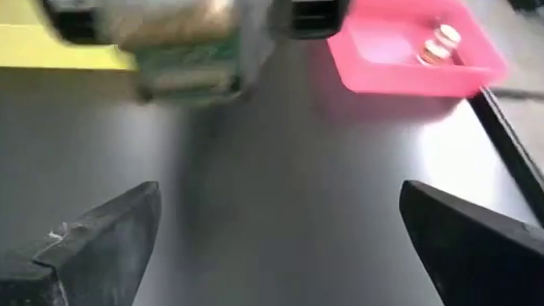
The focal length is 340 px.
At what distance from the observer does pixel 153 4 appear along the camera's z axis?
105 millimetres

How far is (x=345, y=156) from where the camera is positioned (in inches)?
17.05

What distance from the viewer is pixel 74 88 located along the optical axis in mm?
379

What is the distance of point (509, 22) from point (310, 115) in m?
2.93

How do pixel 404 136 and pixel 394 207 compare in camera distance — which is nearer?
pixel 394 207

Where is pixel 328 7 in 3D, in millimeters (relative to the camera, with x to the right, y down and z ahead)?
(35, -90, 208)

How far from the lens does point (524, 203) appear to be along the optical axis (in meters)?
0.47

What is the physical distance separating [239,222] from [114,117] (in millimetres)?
186

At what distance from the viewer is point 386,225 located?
397 millimetres

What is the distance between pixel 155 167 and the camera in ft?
1.17

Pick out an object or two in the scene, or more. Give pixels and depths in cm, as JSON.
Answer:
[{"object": "jar", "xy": [186, 29], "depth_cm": 11.5}]

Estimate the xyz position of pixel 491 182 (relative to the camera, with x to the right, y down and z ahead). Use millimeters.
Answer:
(302, 40, 476)

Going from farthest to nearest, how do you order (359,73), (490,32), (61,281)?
(490,32) > (359,73) > (61,281)

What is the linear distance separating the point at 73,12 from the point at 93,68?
231 millimetres

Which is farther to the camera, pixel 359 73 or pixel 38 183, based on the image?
pixel 359 73

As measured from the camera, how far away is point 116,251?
78 millimetres

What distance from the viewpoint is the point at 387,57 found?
0.56 m

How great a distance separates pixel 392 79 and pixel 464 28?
215mm
